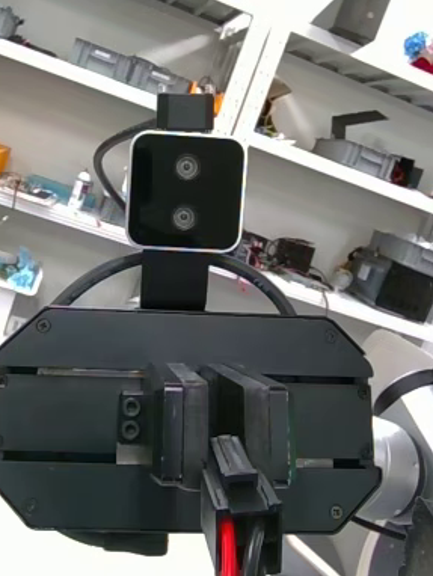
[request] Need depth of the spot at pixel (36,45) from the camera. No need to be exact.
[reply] It's roughly 93 in from the lens.
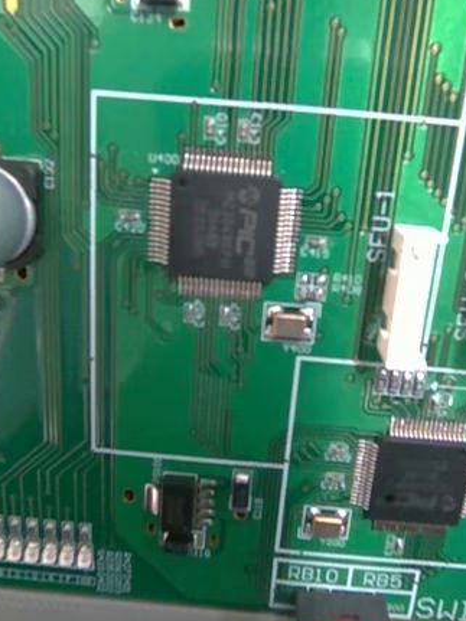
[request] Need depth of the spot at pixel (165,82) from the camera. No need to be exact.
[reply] It's roughly 2 in from the lens.
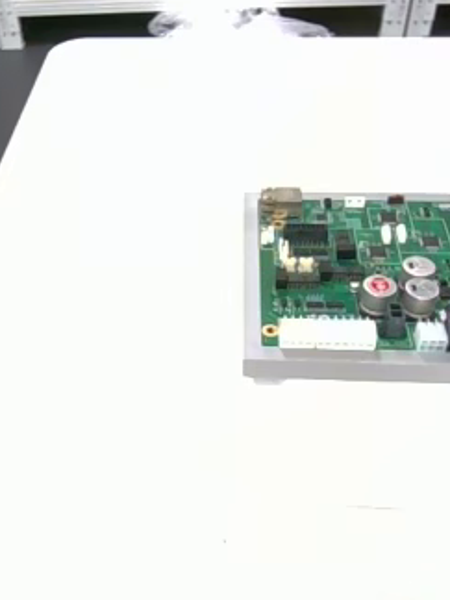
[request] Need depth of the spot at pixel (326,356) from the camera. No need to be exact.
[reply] It's roughly 15 in from the lens.
